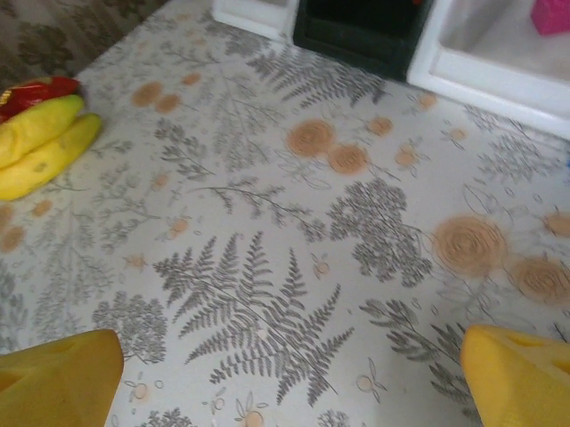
How far apart are the bare patterned table located at (267, 267) and point (504, 341) in real space, point to point, in centimeters?
17.7 centimeters

farther from camera: the bare patterned table located at (267, 267) or point (504, 341)?
the bare patterned table located at (267, 267)

In this photo, does point (243, 43) lie less than 20 centimeters from the point the shot was taken from? Answer yes or no.
no

At what distance from the camera does point (439, 350) appear, in centimeters?
19.0 centimeters

For point (148, 263) and point (224, 407), whose distance to the camera is larger?
point (148, 263)

Which is closest to the camera between point (352, 229) and point (25, 105)?
point (352, 229)

